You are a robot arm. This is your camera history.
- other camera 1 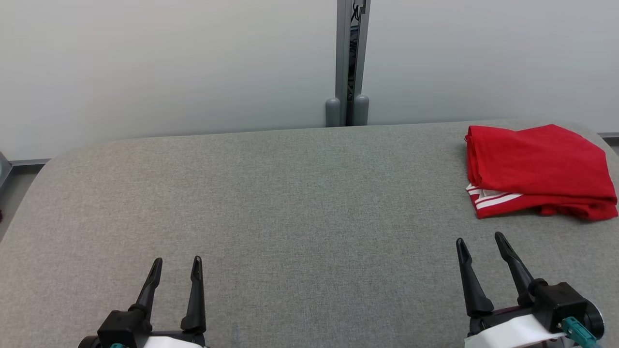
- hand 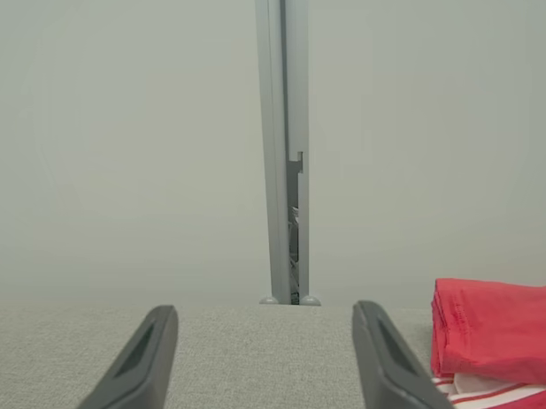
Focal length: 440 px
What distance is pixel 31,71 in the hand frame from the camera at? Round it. By my estimate, pixel 31,71 in the hand frame is 76 centimeters from the camera.
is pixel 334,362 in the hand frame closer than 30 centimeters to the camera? no
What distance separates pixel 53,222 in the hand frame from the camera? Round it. In camera coordinates, pixel 53,222 in the hand frame has a depth of 81 centimeters.
